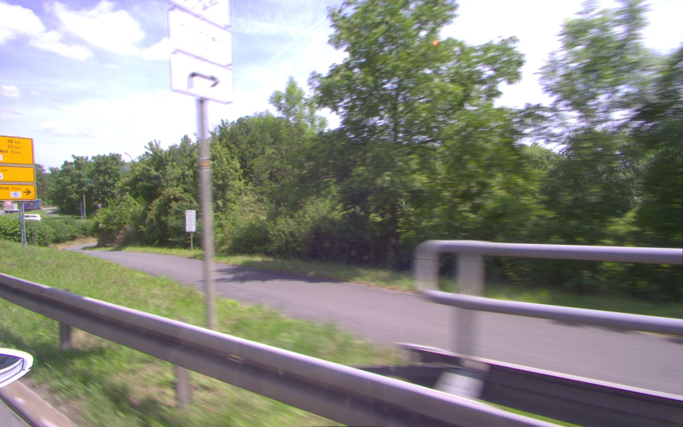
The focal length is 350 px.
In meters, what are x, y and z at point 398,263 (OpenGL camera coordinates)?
(1.43, -1.04, -8.75)

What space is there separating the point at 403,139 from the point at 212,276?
19.0ft

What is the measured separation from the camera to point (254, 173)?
38490mm

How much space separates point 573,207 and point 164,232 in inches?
803

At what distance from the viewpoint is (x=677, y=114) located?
5424 mm

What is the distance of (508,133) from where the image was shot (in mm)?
7006

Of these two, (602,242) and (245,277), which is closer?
(602,242)

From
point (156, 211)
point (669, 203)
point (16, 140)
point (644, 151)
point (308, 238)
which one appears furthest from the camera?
point (156, 211)

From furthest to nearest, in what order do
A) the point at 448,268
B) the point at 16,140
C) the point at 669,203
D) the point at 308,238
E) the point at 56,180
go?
1. the point at 56,180
2. the point at 16,140
3. the point at 308,238
4. the point at 448,268
5. the point at 669,203

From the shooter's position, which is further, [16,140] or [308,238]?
[16,140]

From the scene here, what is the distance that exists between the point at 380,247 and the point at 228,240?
25.9ft

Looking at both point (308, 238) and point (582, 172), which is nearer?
point (582, 172)

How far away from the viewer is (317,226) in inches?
444

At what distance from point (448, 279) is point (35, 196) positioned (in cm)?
1942

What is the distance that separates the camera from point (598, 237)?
5.83 metres

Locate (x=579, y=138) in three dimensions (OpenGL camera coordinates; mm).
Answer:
(3994, 1315, -5874)

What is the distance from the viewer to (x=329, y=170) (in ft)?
31.7

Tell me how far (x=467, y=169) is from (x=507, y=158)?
3.37 ft

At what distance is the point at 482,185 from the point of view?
808cm

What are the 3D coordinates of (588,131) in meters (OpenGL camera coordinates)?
(4.25, 1.46, -6.00)

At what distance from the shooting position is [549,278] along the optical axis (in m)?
6.26

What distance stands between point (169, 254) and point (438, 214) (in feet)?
39.3

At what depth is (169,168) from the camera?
2175cm
